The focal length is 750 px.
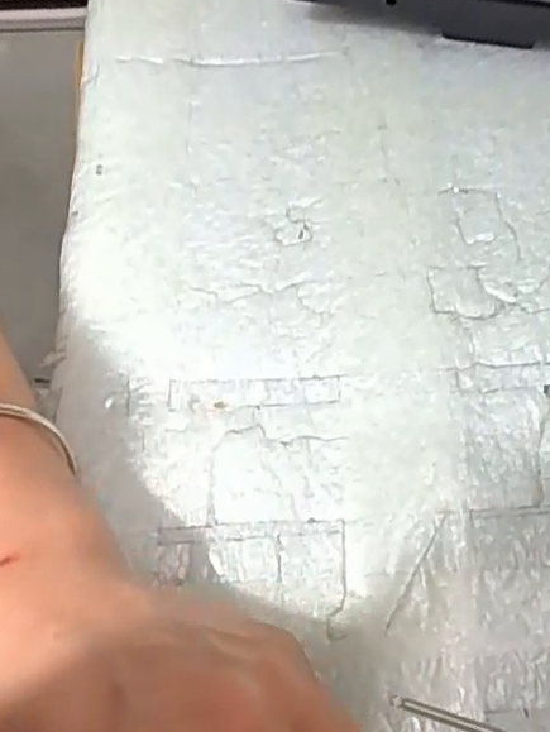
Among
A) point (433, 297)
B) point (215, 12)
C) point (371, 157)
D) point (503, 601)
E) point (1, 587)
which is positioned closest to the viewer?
point (1, 587)

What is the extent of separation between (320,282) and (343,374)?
0.04 meters

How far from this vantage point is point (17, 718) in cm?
16.3

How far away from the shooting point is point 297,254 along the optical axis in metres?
0.29

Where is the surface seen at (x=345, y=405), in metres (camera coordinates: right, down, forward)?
(0.025, 0.014, 0.259)

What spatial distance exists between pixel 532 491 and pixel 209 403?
0.11 meters

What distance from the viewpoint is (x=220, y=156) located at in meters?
0.31

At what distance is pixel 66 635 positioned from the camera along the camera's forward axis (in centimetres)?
17.5

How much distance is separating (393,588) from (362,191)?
0.15 metres

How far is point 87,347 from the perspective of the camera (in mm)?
279

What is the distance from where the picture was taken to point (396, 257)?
0.914 feet

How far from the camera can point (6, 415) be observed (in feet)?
0.75

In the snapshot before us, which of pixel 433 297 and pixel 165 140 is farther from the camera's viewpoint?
pixel 165 140

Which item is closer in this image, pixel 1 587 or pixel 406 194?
pixel 1 587

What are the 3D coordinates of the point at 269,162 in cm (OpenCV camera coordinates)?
(-0.1, -8.0, 30.4)

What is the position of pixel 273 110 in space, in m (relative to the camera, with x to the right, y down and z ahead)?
(0.000, -0.103, 0.313)

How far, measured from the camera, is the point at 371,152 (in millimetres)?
300

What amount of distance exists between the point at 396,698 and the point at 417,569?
0.04 meters

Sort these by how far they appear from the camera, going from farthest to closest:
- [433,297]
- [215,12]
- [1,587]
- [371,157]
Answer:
[215,12], [371,157], [433,297], [1,587]

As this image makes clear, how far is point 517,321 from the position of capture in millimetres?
262

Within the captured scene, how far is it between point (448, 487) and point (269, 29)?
208 mm

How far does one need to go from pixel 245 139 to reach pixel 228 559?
0.17 metres

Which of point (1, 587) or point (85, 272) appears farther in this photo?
point (85, 272)
